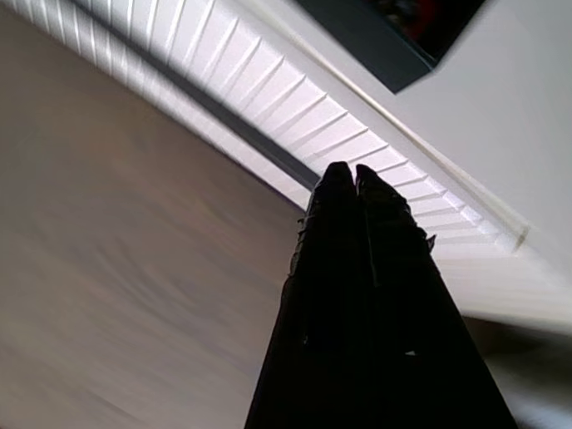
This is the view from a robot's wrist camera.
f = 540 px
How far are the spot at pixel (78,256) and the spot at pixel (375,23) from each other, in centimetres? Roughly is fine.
55 cm.
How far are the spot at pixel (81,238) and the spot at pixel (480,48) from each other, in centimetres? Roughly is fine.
57 cm.
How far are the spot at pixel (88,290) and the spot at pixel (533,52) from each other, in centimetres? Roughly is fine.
63 cm.
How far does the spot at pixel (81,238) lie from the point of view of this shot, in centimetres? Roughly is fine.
75 cm.
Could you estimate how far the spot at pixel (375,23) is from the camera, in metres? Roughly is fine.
0.38 m.
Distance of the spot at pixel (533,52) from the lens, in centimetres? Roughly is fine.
48 cm.
